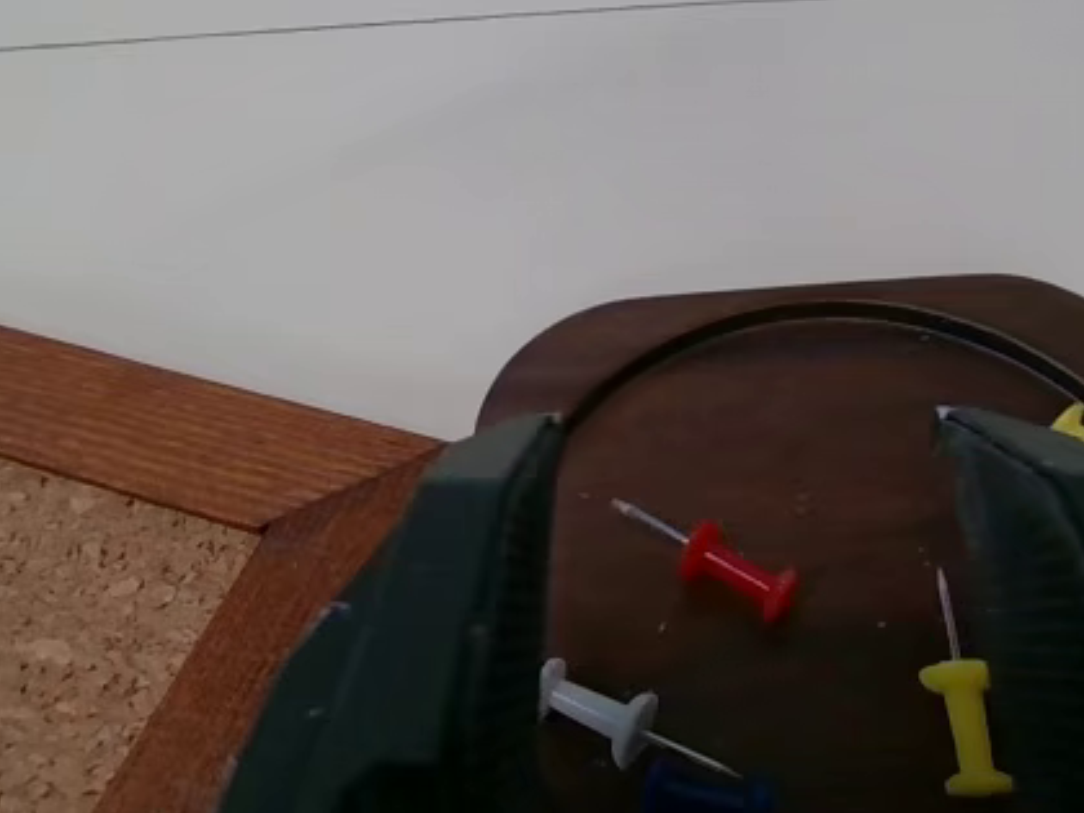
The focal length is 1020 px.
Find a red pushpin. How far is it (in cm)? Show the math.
Position in the image: (708, 558)
Edges: (616, 501), (789, 604)
Span in the image = sqrt((789 - 616)^2 + (604 - 501)^2) = 201 px
True span: about 2.6 cm
Depth = focal length * true span / span in the image = 1020 * 2.6 / 201 = 13.2 cm
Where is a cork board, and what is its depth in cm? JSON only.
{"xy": [21, 610], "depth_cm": 12.0}
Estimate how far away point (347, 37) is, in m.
0.21
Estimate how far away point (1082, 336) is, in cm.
13.8
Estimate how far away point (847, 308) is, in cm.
14.7
